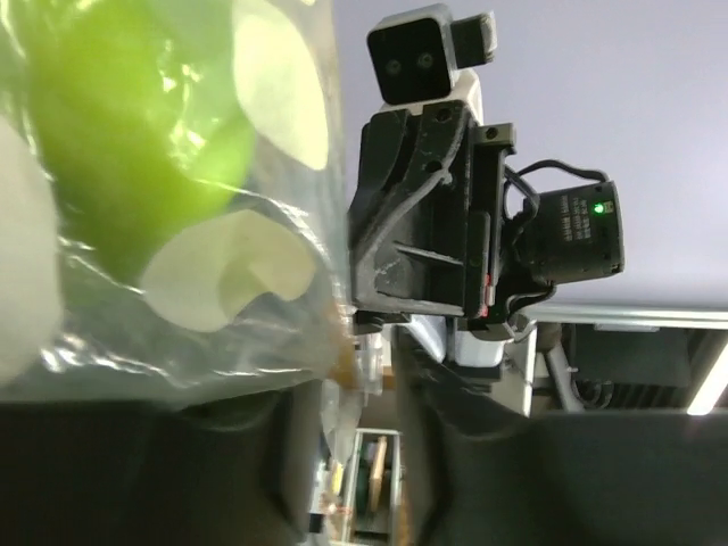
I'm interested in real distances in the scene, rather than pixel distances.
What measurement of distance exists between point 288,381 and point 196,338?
21 mm

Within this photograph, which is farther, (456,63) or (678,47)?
(678,47)

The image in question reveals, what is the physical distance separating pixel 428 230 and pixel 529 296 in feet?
0.452

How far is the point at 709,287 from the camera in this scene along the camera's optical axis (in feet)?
2.484

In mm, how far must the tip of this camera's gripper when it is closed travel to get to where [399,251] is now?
40

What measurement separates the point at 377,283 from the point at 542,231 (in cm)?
15.1

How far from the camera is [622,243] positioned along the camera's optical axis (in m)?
0.252

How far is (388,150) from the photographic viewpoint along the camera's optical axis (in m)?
0.211

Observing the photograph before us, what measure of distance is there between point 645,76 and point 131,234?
68.7cm

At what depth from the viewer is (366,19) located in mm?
547

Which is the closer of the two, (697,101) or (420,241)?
(420,241)

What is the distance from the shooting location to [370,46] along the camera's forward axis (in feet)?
0.767

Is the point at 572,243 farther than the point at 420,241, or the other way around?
the point at 572,243

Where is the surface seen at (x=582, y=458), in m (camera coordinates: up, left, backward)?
(-0.013, -0.016, -0.032)

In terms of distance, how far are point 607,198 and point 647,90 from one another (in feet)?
1.476

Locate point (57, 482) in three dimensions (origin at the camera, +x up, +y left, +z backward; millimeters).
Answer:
(-14, 22, -31)

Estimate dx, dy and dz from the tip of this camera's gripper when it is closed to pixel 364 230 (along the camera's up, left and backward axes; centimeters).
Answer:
(3.7, -0.1, -1.9)

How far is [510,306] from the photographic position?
1.041ft

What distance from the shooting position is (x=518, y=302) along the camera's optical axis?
0.314 meters

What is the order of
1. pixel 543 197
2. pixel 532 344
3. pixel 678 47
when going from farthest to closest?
pixel 532 344 → pixel 678 47 → pixel 543 197

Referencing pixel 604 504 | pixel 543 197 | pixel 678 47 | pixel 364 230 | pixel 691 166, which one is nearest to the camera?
pixel 604 504

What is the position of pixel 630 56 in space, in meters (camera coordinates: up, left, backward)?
(0.282, -0.338, -0.560)

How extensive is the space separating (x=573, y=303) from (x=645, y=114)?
33.6 cm

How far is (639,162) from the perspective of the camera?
640 mm

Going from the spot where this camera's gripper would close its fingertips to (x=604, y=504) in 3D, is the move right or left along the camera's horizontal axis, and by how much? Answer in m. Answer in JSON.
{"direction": "right", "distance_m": 0.018}

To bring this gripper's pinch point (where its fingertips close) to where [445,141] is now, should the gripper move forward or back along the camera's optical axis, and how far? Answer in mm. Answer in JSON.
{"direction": "forward", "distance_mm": 49}

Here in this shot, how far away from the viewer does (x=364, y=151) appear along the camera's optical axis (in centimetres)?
21.8
